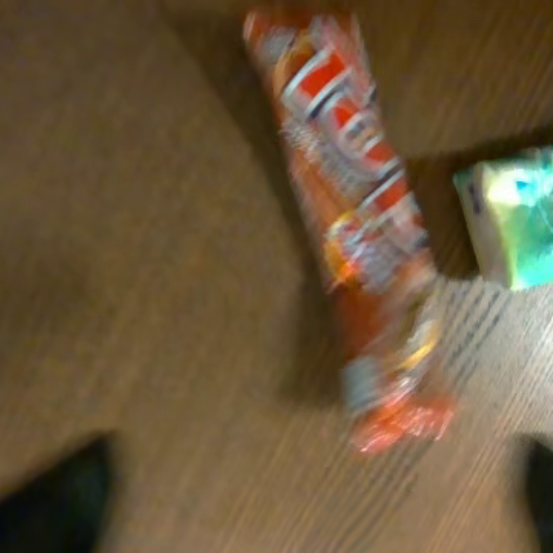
Question: Give the horizontal offset in the image from the fingertips to the orange-red snack bag at pixel column 361, row 215. [cm] Return JSON. Use signs: + is right.
Answer: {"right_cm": 1.7}

Question: How far does the camera sit from the orange-red snack bag at pixel column 361, row 215? [cm] Return JSON.
Answer: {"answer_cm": 18.8}

